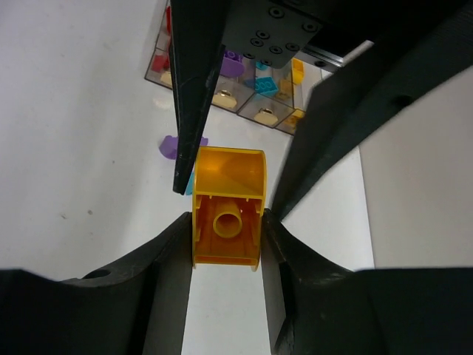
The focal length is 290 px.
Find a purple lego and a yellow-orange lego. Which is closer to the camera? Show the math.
Purple lego: at (232, 68), depth: about 50.1 cm
Yellow-orange lego: at (229, 195), depth: about 12.8 cm
Depths: 12.8 < 50.1
Answer: yellow-orange lego
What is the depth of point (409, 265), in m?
0.486
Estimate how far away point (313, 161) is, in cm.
13.0
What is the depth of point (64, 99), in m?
0.370
